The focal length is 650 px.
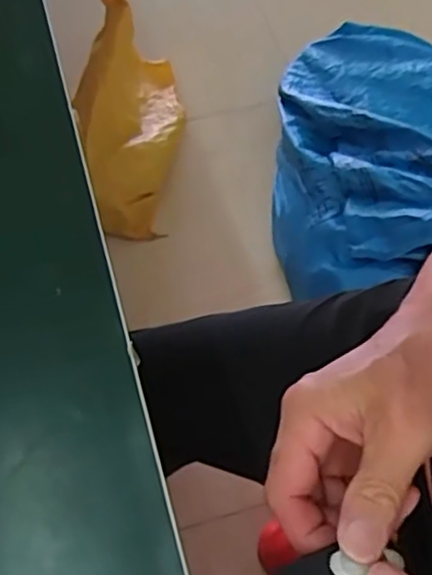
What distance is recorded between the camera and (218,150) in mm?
1314

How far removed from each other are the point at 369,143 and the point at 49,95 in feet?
2.561

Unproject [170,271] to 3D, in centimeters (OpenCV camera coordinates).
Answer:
(-8.6, -3.2, 121.2)

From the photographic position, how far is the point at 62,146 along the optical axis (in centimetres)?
41.5

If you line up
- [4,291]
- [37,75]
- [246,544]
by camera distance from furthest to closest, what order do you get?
1. [246,544]
2. [37,75]
3. [4,291]

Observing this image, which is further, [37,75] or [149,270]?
[149,270]

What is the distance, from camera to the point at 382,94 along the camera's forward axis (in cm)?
120.0

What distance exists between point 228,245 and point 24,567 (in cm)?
99.0

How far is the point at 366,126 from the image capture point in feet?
3.614

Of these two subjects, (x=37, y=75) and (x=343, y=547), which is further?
(x=37, y=75)

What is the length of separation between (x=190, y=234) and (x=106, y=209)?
17.0 cm

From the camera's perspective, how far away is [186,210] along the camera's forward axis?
1.242 metres

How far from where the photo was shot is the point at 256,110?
1.402 m

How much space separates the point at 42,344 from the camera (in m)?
0.340

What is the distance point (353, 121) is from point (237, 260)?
0.334m

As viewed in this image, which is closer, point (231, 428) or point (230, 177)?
point (231, 428)

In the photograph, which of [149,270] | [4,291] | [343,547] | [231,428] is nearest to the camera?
[343,547]

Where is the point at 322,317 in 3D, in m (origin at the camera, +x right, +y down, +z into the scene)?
(0.092, 0.025, 0.559)

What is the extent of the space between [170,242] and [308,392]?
92.8 cm

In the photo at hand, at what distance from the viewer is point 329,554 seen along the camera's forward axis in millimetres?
287

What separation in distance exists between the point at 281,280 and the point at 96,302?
0.899 metres

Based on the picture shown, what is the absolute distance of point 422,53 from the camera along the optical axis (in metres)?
1.196

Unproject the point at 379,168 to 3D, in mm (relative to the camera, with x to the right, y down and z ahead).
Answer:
(264, -194, 1032)
